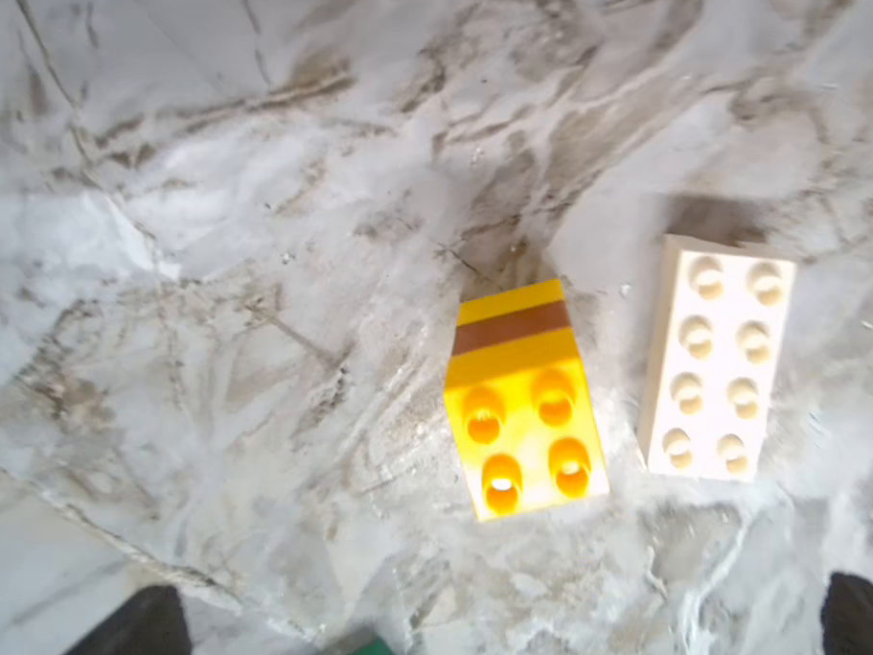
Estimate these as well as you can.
[request] ok so the yellow-brown-yellow stick and the white brick, which one is further away from the camera in this shot
[reply] white brick
[request] is the white brick over 3 inches wide
Write 1 for yes and 0 for no.
[reply] 0
